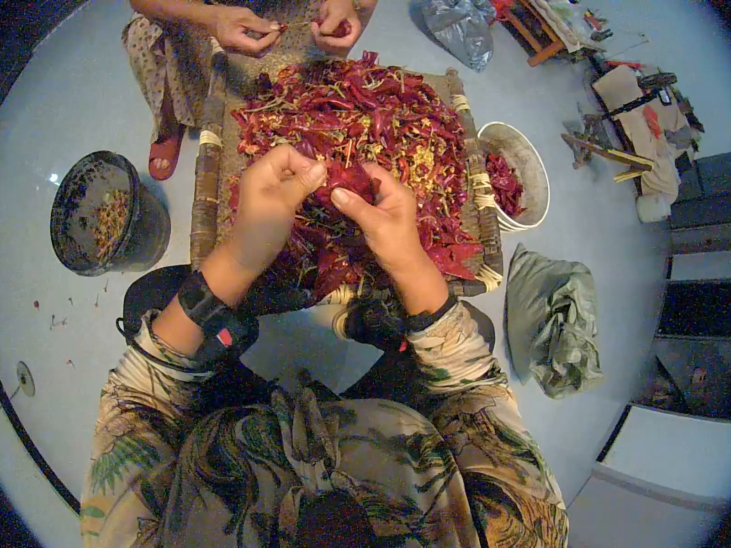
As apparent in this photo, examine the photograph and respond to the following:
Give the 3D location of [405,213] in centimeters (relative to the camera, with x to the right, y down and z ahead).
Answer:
(3.9, -5.9, 26.7)

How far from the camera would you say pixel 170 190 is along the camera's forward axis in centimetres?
64.3

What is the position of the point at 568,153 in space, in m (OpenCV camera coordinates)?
(1.170, -0.693, 1.197)

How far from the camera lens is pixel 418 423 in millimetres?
258

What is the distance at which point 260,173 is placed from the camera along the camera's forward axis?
226mm

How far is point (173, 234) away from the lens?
25.99 inches

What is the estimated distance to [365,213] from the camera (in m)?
0.27

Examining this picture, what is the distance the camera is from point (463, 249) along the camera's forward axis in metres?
0.52

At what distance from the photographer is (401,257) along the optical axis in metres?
0.28

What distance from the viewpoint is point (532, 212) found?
689 mm

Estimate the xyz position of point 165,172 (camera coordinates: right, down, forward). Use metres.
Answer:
(-0.581, -0.292, 0.622)

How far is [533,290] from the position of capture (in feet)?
2.92
